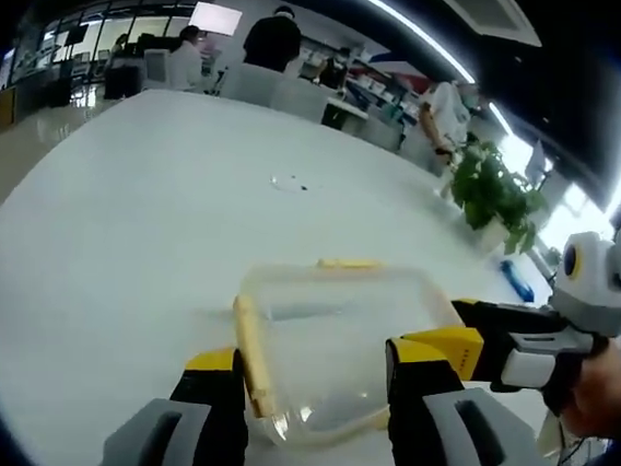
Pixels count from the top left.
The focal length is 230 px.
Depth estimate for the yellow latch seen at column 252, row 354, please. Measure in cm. 9.3 centimeters
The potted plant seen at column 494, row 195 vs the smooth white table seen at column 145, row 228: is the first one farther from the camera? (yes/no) yes
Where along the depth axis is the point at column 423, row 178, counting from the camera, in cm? 93.3 centimeters
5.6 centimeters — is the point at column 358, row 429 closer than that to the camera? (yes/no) no
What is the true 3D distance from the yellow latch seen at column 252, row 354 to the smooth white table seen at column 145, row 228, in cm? 18.5 centimeters
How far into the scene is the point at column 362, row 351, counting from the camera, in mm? 181 millimeters
